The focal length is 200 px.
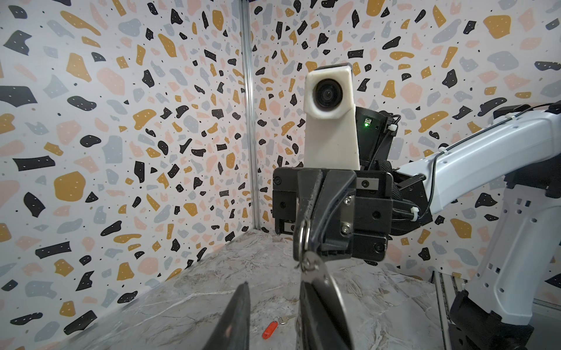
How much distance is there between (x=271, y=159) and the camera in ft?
3.019

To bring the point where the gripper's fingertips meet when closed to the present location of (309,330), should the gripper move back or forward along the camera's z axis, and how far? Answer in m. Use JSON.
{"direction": "back", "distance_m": 0.019}

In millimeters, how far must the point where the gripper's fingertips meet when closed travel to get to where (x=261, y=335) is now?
453

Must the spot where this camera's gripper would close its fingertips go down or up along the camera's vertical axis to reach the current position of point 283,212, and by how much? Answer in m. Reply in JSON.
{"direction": "up", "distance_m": 0.026}

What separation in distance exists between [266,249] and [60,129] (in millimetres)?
673

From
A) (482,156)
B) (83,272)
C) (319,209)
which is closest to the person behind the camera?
(319,209)

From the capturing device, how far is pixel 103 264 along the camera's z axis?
525 millimetres

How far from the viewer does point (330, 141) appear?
16.9 cm

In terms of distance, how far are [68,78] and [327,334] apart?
67.9 centimetres

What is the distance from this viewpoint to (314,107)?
0.147 m

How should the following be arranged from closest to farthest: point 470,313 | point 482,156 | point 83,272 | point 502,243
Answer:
point 482,156 → point 502,243 → point 470,313 → point 83,272

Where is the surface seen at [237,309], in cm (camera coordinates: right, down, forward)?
(-1.5, 4.4, 7.4)

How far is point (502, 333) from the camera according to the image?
0.999 ft

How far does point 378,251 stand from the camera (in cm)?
15.4

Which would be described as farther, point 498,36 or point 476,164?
point 498,36

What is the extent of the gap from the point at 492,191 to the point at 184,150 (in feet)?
3.071

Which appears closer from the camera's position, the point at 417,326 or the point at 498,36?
the point at 417,326

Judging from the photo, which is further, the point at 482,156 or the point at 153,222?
the point at 153,222

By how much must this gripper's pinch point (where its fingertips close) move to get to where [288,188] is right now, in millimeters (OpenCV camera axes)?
(11, -47, 80)

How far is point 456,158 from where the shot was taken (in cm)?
24.6

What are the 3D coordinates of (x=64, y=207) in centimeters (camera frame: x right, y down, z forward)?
(-49.5, 5.0, 45.5)

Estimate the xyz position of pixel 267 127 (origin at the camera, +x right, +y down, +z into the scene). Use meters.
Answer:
(-0.040, -0.246, 0.899)

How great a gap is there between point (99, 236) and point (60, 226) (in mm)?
78

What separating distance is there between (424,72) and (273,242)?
30.02 inches

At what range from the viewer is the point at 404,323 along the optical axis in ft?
1.547

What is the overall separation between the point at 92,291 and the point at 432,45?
1.131 m

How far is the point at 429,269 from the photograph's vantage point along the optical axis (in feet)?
2.113
